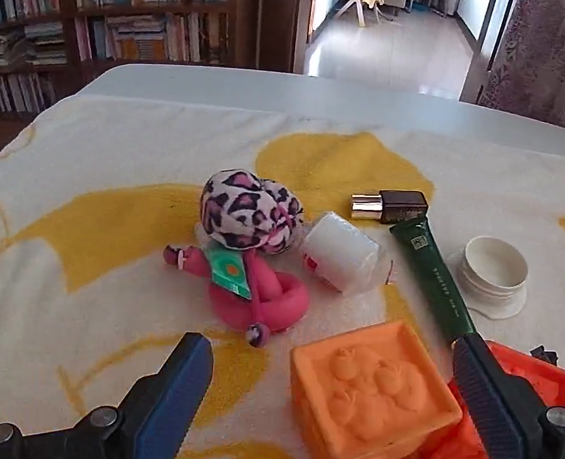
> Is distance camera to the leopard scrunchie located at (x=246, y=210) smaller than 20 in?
yes
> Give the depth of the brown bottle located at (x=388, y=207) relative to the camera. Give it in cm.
~27.6 cm
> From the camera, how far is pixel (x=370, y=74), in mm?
~2245 mm
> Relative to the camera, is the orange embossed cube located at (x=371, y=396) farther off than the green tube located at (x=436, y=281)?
no
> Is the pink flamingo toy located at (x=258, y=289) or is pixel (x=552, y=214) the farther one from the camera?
pixel (x=552, y=214)
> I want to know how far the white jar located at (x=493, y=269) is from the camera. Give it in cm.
~24.0 cm
